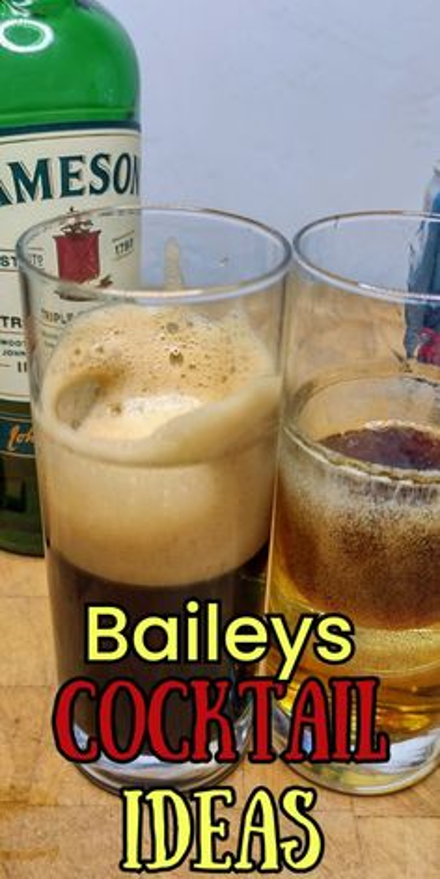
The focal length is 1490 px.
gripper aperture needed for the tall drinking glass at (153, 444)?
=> approximately 6.5 cm
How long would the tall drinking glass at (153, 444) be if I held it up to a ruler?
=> approximately 16.1 cm
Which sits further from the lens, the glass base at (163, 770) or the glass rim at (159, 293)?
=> the glass base
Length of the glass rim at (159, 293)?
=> approximately 7.1 cm
